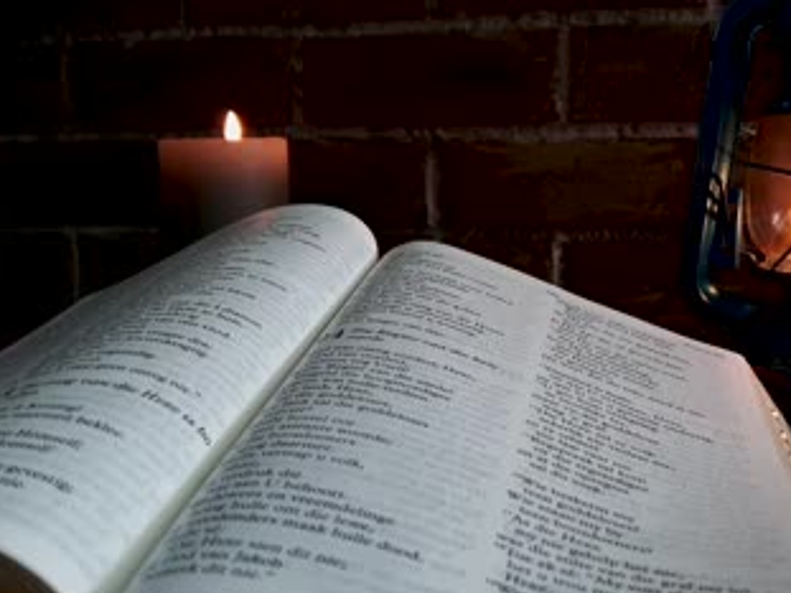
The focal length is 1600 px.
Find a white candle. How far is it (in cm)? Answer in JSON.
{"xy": [222, 176], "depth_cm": 103.0}
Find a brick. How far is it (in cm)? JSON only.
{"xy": [428, 80], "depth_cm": 120.8}
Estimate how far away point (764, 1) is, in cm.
94.9
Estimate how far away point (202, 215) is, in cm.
103.7
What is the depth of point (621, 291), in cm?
122.9
